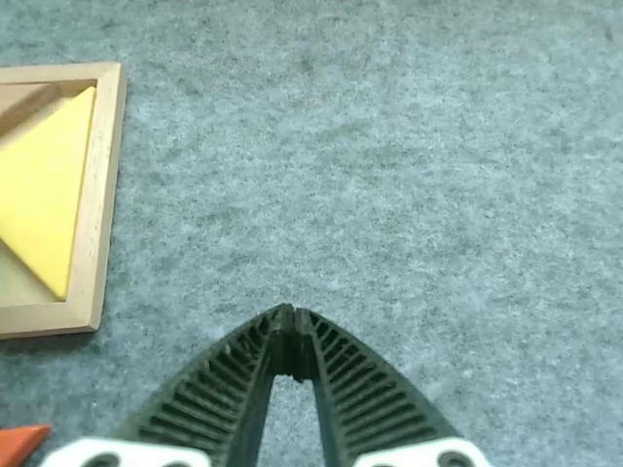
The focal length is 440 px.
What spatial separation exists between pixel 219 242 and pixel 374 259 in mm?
62

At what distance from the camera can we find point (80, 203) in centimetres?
17.0

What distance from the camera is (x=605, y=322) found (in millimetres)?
165

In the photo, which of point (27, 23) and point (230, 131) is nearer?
point (230, 131)

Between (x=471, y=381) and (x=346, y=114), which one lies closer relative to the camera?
(x=471, y=381)

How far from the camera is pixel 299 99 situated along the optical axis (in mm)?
204

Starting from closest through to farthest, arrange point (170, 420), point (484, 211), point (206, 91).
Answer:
point (170, 420)
point (484, 211)
point (206, 91)

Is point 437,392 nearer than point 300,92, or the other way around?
point 437,392

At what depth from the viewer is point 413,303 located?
167mm

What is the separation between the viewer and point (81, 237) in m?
0.165

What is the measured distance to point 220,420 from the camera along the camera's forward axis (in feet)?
0.272

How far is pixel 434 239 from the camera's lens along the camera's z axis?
177 millimetres

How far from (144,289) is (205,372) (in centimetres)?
8.5

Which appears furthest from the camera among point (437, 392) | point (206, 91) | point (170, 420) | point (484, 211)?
point (206, 91)

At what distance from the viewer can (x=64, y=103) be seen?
0.195 meters

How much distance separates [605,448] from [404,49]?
187 millimetres

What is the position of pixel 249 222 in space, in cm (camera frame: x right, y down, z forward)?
(-3.0, -0.5, 17.8)

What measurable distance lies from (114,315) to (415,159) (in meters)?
0.136

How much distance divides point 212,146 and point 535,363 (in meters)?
0.155

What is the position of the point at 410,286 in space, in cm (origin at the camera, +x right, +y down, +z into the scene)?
(3.4, 2.0, 16.9)

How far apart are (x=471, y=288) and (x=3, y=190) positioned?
18.6 centimetres

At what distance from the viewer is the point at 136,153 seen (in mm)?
191

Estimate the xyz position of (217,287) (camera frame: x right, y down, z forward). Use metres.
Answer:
(-0.040, 0.020, 0.167)
